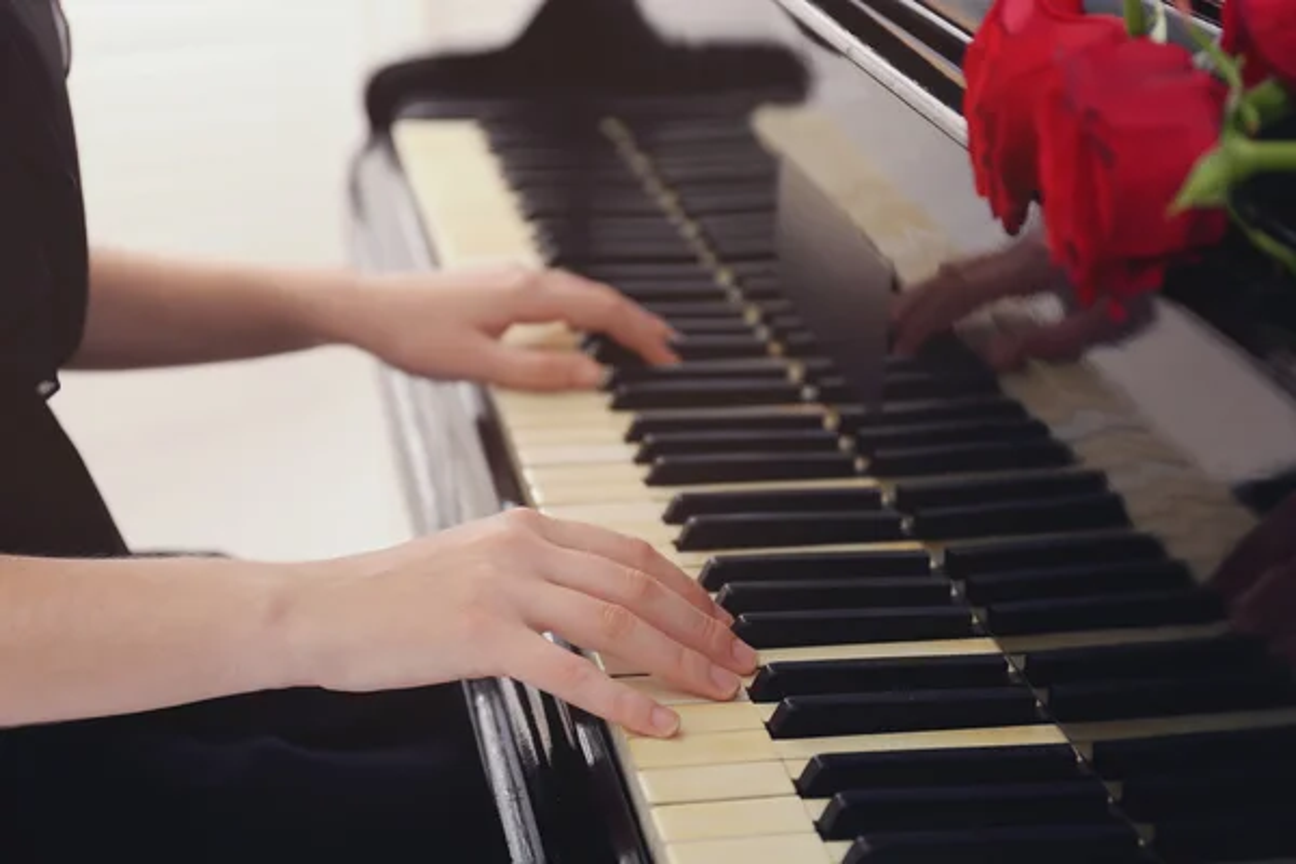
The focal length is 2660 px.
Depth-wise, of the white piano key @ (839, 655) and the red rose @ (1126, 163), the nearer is the red rose.
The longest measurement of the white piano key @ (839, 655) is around 14 cm.
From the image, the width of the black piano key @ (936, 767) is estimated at 1 cm.
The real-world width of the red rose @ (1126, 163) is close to 5 cm.
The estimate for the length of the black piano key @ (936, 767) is 9 cm.
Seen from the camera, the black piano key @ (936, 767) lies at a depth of 87 cm.
